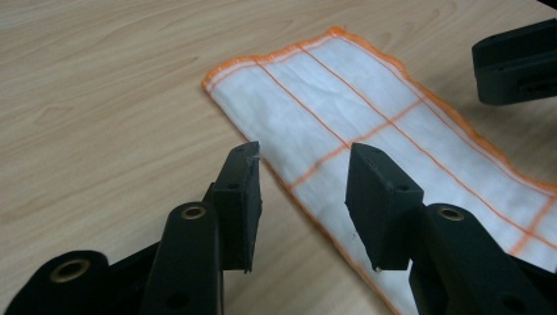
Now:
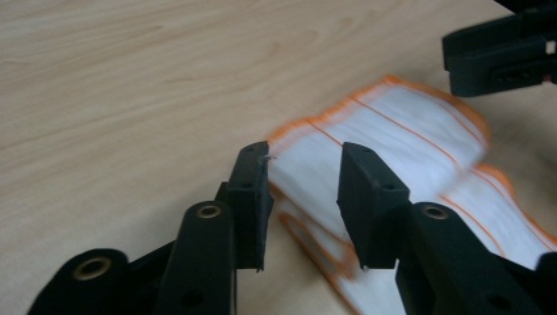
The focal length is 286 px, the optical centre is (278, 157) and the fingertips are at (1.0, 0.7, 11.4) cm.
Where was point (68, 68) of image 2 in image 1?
[110, 110]
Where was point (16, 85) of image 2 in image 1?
[61, 132]
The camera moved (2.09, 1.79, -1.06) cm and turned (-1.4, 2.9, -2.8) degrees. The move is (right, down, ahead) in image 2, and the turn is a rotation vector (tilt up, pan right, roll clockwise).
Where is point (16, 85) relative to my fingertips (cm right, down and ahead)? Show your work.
In image 1: (61, 132)
Lens distortion: small
With the camera's turn undone = (61, 132) rotated by (1.4, -2.9, 2.8) degrees = (38, 112)
Shift in y = 112 - 85 = 27 px
Pixels from centre = 112 - 157 = -45 px
Depth = (focal length × move down - pixels from centre × move ahead) / shift = (286 × 1.79 - (-45) × (-1.06)) / 27 = (511.94 - 47.7) / 27 = 464.24 / 27 = 17.2 cm
Right of the camera ≈ -15.9 cm
Down from the camera ≈ -4.4 cm
Offset = (right, down, depth) - fingertips = (-15.9, -4.4, 17.2) - (1.0, 0.7, 11.4) = (-16.9, -5.1, 5.8) cm
Between the fingers? no
